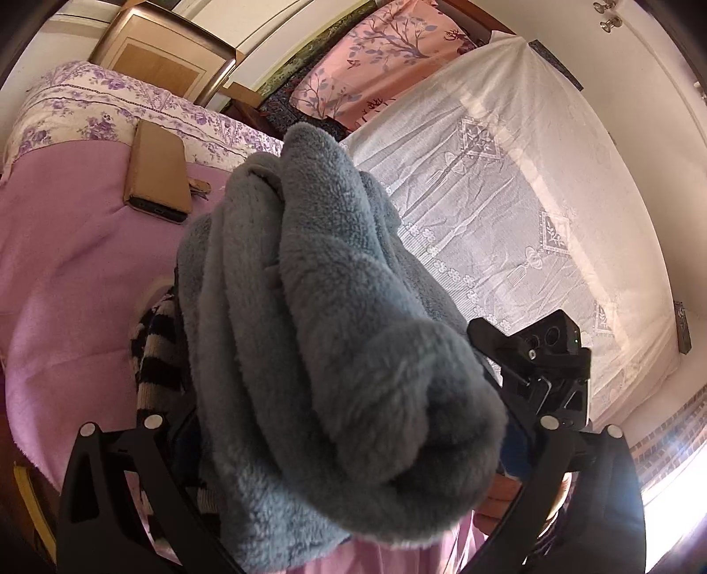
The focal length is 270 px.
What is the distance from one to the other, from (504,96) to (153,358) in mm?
1061

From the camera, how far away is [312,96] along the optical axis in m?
0.926

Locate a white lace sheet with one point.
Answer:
(531, 198)

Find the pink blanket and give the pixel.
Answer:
(75, 264)

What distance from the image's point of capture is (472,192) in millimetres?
774

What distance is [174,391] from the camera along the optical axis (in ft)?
0.356

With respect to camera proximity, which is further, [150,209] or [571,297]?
[571,297]

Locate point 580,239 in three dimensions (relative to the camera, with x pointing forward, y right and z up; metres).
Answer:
(0.720, 0.839, 0.182)

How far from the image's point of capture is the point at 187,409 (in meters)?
0.071

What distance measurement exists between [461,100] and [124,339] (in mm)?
985

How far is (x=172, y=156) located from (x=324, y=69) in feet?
3.337

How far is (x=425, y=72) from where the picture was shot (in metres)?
0.801

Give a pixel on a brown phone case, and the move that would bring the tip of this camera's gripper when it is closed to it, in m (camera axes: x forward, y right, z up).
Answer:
(156, 177), offset (0.070, -0.191, 0.145)

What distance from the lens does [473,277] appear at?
0.866m

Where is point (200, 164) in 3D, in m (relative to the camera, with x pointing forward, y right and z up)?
(0.295, -0.200, 0.166)

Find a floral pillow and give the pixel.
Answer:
[88,98]

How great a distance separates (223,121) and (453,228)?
72.5 cm

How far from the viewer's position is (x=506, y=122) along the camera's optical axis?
662 mm

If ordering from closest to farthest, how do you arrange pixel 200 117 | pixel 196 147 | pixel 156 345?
1. pixel 156 345
2. pixel 196 147
3. pixel 200 117

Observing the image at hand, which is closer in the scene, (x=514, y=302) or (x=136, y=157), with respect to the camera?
(x=136, y=157)

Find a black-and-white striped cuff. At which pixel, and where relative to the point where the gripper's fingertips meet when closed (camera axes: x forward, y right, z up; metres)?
[154,353], offset (-0.020, -0.101, 0.002)

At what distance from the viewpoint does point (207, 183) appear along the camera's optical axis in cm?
28.3
